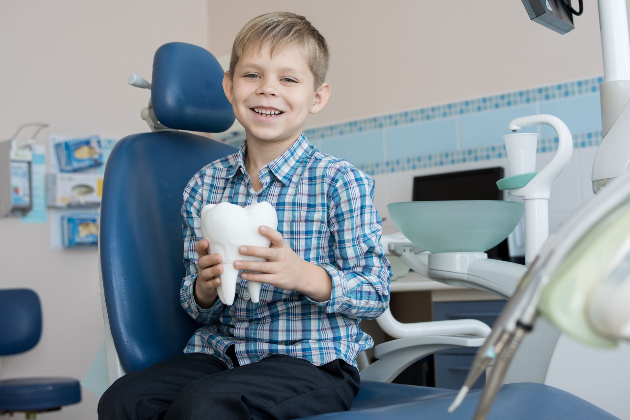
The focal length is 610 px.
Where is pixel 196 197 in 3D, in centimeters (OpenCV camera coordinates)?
(-23, -2, 117)

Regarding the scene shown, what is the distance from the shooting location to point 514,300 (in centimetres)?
31

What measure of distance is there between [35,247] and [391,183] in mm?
1696

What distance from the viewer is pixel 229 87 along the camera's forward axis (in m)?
1.18

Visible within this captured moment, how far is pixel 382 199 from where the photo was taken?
110 inches

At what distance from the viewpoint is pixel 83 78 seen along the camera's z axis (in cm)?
306

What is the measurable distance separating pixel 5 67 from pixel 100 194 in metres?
0.74

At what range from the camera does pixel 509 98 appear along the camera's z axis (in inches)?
95.6

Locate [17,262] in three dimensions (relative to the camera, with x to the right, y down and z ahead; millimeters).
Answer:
(-1373, 240, 2803)

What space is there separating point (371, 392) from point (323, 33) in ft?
7.48

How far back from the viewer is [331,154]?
300cm

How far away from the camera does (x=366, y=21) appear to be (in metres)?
2.85

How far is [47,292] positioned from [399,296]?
1659 mm

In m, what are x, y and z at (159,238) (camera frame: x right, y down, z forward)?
(-0.30, 0.06, 1.19)

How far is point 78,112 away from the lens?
304 centimetres

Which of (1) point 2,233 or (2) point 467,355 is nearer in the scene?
(2) point 467,355

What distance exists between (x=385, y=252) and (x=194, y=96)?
1.72 ft

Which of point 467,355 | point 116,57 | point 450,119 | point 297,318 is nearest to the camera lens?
point 297,318

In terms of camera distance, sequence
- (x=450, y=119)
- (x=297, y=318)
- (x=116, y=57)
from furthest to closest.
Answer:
(x=116, y=57) → (x=450, y=119) → (x=297, y=318)

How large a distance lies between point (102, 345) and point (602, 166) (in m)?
0.95

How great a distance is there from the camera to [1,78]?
2805 millimetres

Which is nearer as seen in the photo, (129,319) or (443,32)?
(129,319)

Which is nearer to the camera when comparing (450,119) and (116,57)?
(450,119)
